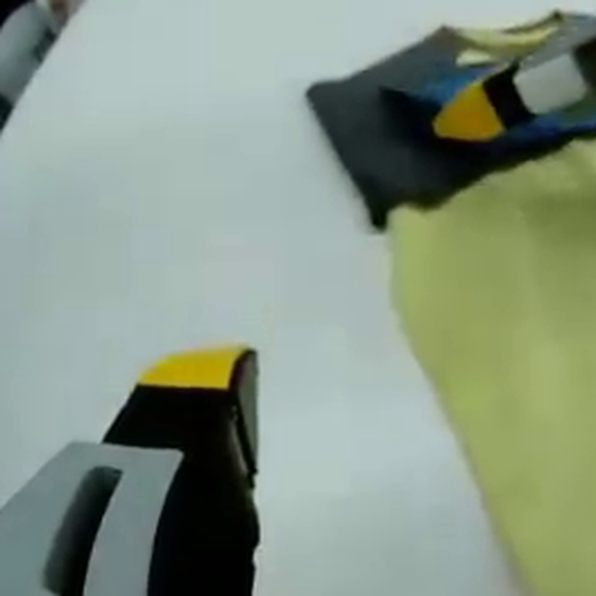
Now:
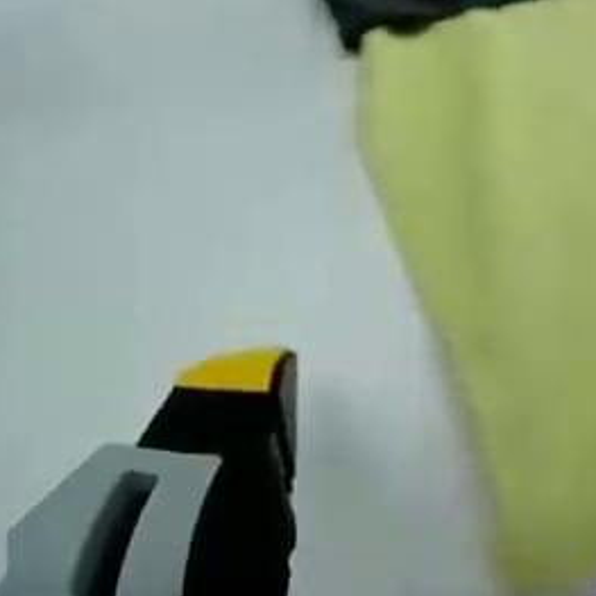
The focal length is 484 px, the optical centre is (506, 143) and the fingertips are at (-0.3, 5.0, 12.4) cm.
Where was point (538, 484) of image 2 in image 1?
[580, 584]
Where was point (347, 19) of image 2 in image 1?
[372, 193]
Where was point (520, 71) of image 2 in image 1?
[536, 230]
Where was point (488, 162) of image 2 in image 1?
[516, 330]
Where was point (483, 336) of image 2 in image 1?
[522, 483]
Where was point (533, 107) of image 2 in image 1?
[551, 268]
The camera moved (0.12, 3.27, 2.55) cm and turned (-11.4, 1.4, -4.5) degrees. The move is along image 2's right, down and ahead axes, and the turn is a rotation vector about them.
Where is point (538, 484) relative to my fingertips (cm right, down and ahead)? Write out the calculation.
In image 1: (580, 584)
Lens distortion: too large to triangulate
Estimated depth ≈ 12.2 cm
Right of the camera ≈ 1.0 cm
Down from the camera ≈ 10.5 cm
From the fingertips = (right, down, depth) − fingertips = (1.0, 10.5, 12.2) − (-0.3, 5.0, 12.4) = (1.3, 5.5, -0.2) cm
Would the fingertips close on that exact spot? no
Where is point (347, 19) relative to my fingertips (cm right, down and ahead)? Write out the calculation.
In image 1: (372, 193)
Lens distortion: too large to triangulate
Estimated depth ≈ 23.4 cm
Right of the camera ≈ -8.2 cm
Down from the camera ≈ -6.4 cm
From the fingertips = (right, down, depth) − fingertips = (-8.2, -6.4, 23.4) − (-0.3, 5.0, 12.4) = (-7.9, -11.4, 11.0) cm
Would the fingertips close on that exact spot? no
